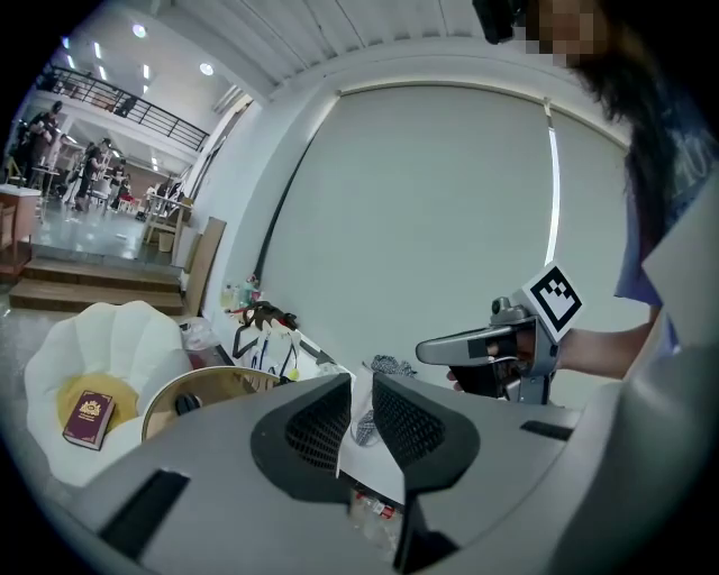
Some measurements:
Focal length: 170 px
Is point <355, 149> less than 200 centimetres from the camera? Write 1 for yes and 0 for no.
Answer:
1
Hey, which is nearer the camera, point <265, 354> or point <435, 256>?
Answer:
Point <435, 256>.
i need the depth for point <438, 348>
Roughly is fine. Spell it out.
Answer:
Seventeen centimetres.
